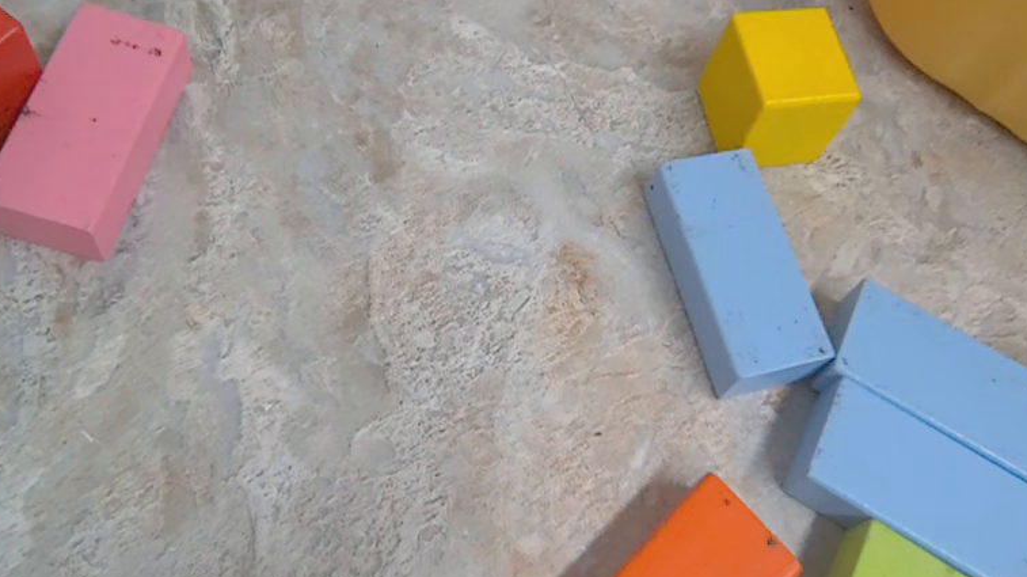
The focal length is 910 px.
If a spotlight crossed the photo starting at the left edge, would it light the blue brick located at [883, 464] before or after lighting the centre?
(a) after
(b) before

a

To centre the yellow cube located at [783, 91] in the next shot, should the wrist yaw left or right?
(a) right
(b) left

a

Measuring sideways from the blue brick located at [883, 464], which edge of the frame, right or left, could a ruler reach in the shortest distance?
(a) right
(b) left

a

To tow the yellow cube located at [783, 91] toward the nearer side edge of the picture, do you pull it left?
(a) yes
(b) no

b

